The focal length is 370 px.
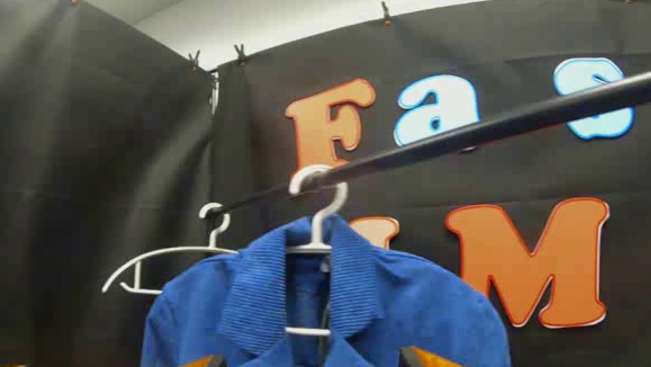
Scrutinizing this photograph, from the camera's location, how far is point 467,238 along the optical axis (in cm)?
74.6

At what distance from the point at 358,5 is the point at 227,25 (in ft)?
2.876

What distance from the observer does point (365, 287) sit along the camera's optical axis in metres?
0.317

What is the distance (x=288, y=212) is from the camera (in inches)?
38.31

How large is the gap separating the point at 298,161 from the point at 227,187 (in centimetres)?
26.2

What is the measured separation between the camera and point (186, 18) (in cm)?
228.4

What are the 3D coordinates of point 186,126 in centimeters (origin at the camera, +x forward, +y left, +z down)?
(111.8, 45.8, -21.7)

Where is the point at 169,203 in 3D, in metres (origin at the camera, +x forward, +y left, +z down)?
(0.995, 0.461, 0.063)

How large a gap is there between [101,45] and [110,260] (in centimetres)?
71.0

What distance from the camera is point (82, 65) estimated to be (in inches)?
31.26

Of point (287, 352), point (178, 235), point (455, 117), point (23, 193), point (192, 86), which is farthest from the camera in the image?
point (192, 86)

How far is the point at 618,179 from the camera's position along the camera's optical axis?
0.610 m

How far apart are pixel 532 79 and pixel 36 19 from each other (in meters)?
1.316

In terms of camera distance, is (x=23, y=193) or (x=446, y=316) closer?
(x=446, y=316)

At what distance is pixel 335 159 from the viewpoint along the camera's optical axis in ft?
3.157

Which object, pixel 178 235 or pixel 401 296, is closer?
pixel 401 296

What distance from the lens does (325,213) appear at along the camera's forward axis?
0.371 metres

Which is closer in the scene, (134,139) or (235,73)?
(134,139)

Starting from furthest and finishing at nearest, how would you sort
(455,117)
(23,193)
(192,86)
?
1. (192,86)
2. (455,117)
3. (23,193)

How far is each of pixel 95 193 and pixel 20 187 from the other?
0.209 meters

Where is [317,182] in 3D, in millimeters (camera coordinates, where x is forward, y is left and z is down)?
(373, 8, -1)

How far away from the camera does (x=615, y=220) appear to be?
593mm

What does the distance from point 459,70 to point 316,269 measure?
76.6 centimetres
